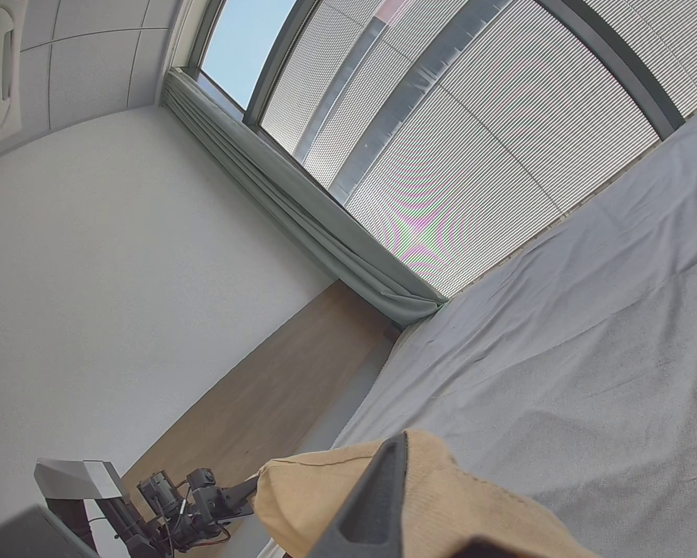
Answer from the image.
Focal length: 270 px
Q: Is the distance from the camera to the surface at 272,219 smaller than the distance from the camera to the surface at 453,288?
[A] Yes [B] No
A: B
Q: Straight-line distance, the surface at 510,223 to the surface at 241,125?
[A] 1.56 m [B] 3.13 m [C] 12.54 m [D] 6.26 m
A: A
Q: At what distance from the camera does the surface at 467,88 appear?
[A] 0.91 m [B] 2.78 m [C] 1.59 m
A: A
